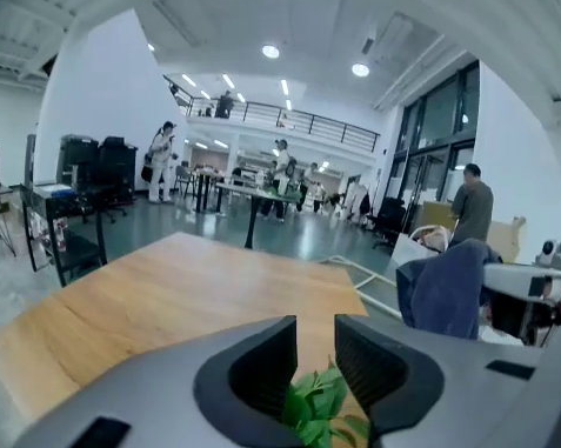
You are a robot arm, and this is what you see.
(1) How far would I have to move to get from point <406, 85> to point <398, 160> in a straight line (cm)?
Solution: roughly 240 cm
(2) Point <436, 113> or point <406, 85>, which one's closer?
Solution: point <436, 113>
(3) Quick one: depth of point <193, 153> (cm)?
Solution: roughly 685 cm
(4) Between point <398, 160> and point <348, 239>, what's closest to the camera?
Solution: point <348, 239>
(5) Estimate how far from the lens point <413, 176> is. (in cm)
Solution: roughly 380 cm
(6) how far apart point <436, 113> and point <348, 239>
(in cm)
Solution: roughly 411 cm
